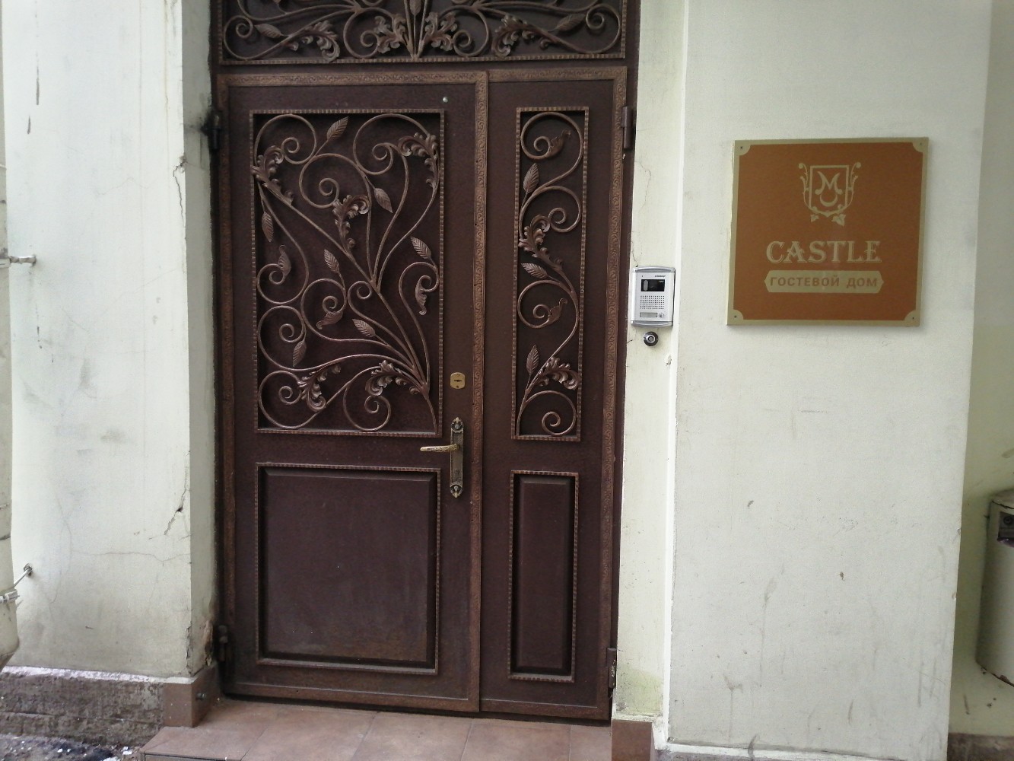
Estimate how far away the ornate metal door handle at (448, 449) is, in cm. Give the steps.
Edge pixels: (457, 416), (457, 498)
Real size ≈ 26.9 cm
Size in pixels = 498 - 416 = 82 px
Focal length ≈ 790 px
Distance from the camera = focal length × real size / size in pixels = 790 × 26.9 / 82 = 259.2 cm
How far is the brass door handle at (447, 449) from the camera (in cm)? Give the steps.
Edge pixels: (456, 416), (456, 498)
Real size ≈ 26.9 cm
Size in pixels = 498 - 416 = 82 px
Distance from the camera = focal length × real size / size in pixels = 790 × 26.9 / 82 = 259.2 cm
